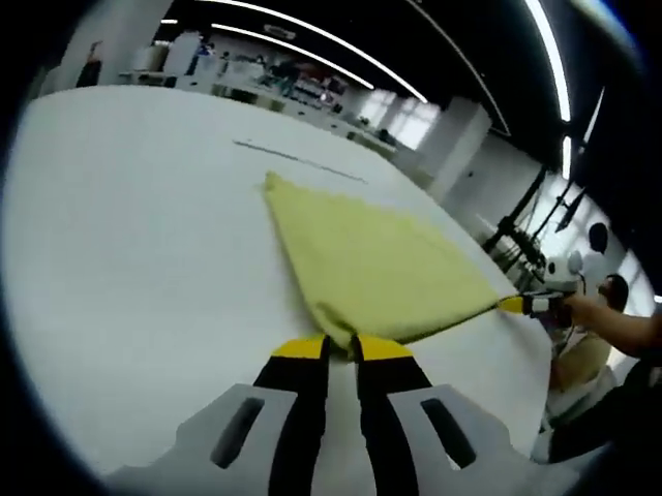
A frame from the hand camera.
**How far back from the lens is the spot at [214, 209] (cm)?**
16.7

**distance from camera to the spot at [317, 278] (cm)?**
15.6

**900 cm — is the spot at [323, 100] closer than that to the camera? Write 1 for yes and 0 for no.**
1

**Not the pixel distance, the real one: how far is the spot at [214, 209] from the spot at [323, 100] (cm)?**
567.8

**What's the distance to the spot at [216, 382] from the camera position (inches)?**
2.9

